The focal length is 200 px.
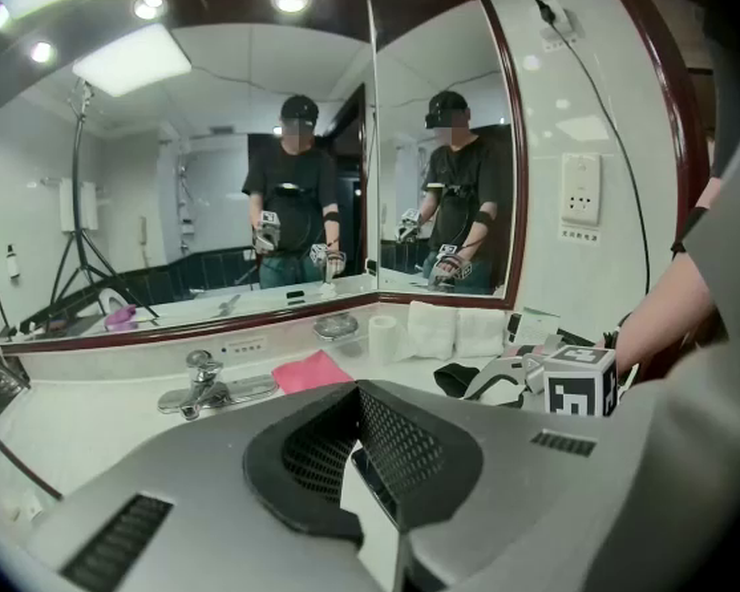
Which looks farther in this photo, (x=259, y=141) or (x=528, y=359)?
(x=259, y=141)

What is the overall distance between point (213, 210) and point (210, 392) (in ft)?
7.335

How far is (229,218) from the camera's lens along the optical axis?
1.795 m

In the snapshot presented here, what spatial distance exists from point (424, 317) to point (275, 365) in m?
0.382

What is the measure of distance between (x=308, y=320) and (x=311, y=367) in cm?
11.3

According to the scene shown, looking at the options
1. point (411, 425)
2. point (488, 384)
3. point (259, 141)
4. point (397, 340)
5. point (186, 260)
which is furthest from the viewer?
point (186, 260)

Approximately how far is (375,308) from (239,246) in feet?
7.018

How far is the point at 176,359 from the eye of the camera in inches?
13.43

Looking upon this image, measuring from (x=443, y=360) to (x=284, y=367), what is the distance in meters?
0.373

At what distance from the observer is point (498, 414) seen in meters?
0.072

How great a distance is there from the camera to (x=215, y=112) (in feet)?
3.476

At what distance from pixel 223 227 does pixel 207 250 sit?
1.034 ft

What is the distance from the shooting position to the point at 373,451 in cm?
9.5

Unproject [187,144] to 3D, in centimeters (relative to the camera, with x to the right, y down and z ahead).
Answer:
(-170.2, -141.3, 113.1)

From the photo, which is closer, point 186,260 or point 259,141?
point 259,141

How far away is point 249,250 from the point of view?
2.049 m

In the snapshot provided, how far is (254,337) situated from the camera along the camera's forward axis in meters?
0.426

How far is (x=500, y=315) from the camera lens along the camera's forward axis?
482 millimetres

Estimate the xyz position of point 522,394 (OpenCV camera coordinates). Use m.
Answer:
(0.195, 0.129, 0.214)

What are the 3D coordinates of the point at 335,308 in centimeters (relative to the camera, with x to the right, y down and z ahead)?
(-8.8, 3.3, 50.4)

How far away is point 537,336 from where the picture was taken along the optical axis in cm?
40.1

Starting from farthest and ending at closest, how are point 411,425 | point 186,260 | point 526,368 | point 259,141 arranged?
1. point 186,260
2. point 259,141
3. point 526,368
4. point 411,425
